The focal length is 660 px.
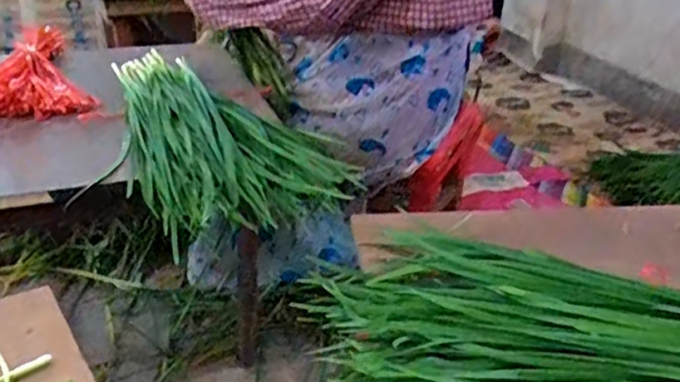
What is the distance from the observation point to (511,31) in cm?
270.2

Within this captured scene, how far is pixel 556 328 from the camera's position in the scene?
56.8 cm

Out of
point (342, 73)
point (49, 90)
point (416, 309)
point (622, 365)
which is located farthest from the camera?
point (342, 73)

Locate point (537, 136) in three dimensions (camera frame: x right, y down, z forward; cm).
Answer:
(61.1, -16.8, 204.4)

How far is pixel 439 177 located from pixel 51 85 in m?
0.669

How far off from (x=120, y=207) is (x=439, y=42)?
2.452ft

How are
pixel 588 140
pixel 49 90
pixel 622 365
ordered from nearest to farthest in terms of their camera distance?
pixel 622 365
pixel 49 90
pixel 588 140

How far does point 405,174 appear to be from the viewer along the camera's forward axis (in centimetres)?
122.1

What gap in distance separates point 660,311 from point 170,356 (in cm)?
80.0

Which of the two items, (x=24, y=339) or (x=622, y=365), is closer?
(x=622, y=365)

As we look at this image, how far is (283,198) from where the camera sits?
0.853 metres

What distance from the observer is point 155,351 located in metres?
1.127

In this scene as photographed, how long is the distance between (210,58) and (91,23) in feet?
2.765

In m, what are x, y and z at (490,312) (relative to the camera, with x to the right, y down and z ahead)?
(0.135, 0.109, 0.593)

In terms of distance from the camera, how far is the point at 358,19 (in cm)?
107.1

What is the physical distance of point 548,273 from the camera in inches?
25.72

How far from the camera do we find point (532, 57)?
2.646 metres

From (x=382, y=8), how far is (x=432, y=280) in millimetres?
554

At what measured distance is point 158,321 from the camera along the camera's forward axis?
123.9cm

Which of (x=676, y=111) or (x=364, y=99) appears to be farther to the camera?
(x=676, y=111)

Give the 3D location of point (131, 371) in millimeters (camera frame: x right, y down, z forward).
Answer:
(-340, 295, 1080)

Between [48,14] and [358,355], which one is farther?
[48,14]

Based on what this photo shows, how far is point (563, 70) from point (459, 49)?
140.2cm
